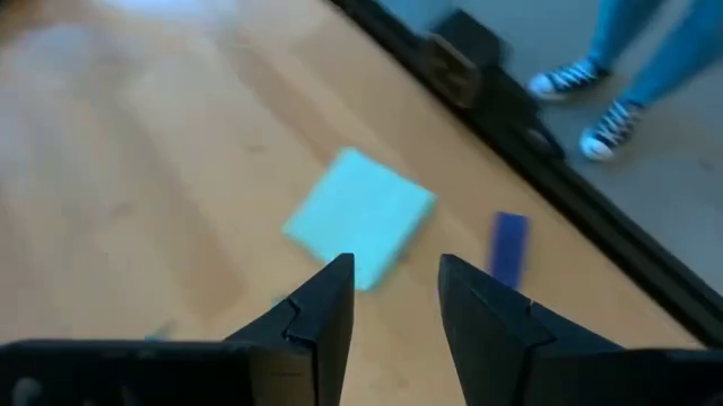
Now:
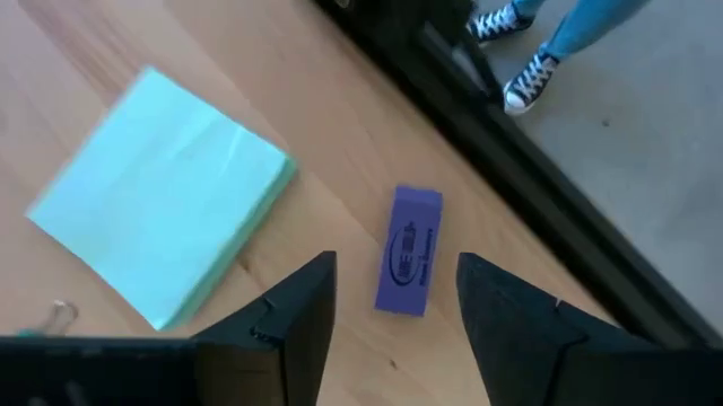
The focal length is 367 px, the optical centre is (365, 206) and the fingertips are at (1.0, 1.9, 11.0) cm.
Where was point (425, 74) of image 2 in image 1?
[513, 144]
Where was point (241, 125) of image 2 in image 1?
[403, 179]
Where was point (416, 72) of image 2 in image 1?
[507, 143]
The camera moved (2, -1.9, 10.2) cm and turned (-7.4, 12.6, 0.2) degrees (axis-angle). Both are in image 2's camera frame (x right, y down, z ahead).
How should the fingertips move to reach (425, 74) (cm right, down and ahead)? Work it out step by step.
In image 1: (513, 144)
Lens distortion: small
With the camera's turn undone = (513, 144) rotated by (7.4, -12.6, -0.2) degrees = (428, 99)
Disparity in y = 99 - 74 = 25 px
Pixels from centre = 99 - 206 = -107 px
Depth = (focal length · move down - pixels from centre · move ahead) / disparity = (367 · (-1.9) - (-107) · 10.2) / 25 = (-697.3 - (-1091.4)) / 25 = 394.1 / 25 = 15.8 cm
Right of the camera = (x - centre x) · depth / focal length = (425 - 365) · 15.8 / 367 = 2.6 cm
Down from the camera = (y - centre y) · depth / focal length = (74 - 206) · 15.8 / 367 = -5.7 cm
From the fingertips = (right, down, depth) - fingertips = (2.6, -5.7, 15.8) - (1.0, 1.9, 11.0) = (1.6, -7.6, 4.8) cm
Would the fingertips close on that exact spot? no
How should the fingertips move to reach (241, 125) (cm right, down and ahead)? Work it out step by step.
In image 1: (403, 179)
Lens distortion: small
With the camera's turn undone = (403, 179) rotated by (7.4, -12.6, -0.2) degrees = (322, 130)
Disparity in x = 322 - 241 = 81 px
Pixels from centre = 322 - 365 = -43 px
Depth = (focal length · move right - pixels from centre · move ahead) / disparity = (367 · 2 - (-43) · 10.2) / 81 = (734 - (-438.6)) / 81 = 1172.6 / 81 = 14.5 cm
Right of the camera = (x - centre x) · depth / focal length = (241 - 365) · 14.5 / 367 = -4.9 cm
Down from the camera = (y - centre y) · depth / focal length = (125 - 206) · 14.5 / 367 = -3.2 cm
From the fingertips = (right, down, depth) - fingertips = (-4.9, -3.2, 14.5) - (1.0, 1.9, 11.0) = (-5.9, -5.1, 3.5) cm
Would the fingertips close on that exact spot? no
